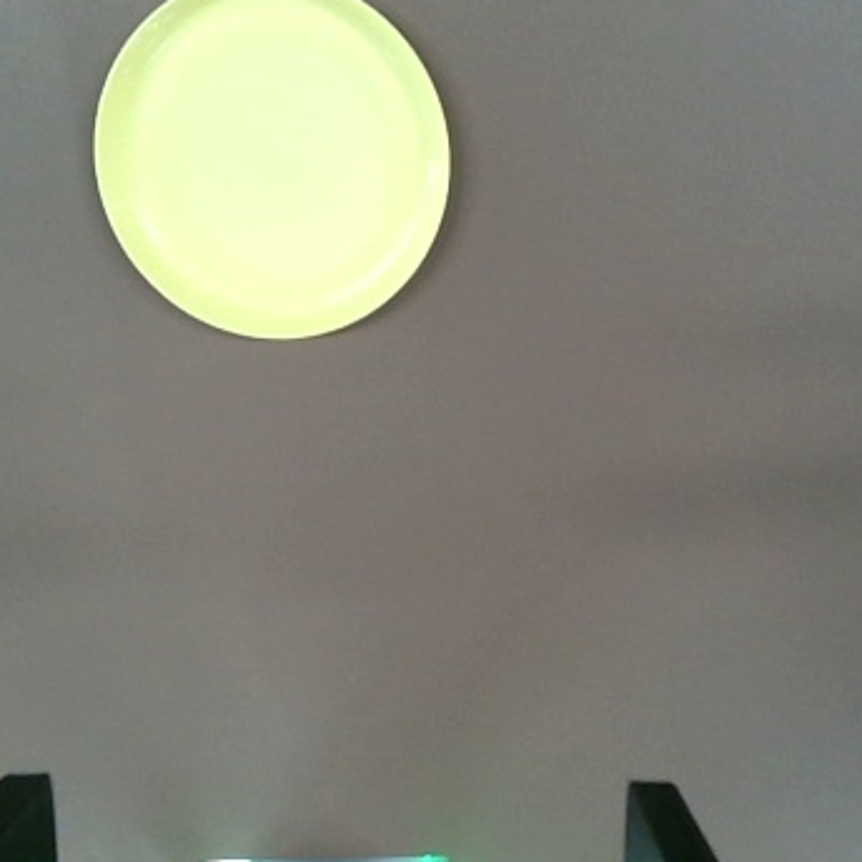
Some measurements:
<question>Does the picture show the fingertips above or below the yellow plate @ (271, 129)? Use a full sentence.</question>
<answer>The fingertips appear below the yellow plate @ (271, 129) in the picture.</answer>
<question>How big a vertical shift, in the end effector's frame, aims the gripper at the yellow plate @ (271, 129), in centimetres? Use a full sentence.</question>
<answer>The up/down move of the end effector in its own frame that lines it up with the yellow plate is 18.9 centimeters up.</answer>
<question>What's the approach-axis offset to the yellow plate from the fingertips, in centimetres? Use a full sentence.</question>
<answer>Looking down the gripper's axis, the fingertips are behind the yellow plate by 37.3 centimeters.</answer>
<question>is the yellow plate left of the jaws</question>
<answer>Yes</answer>
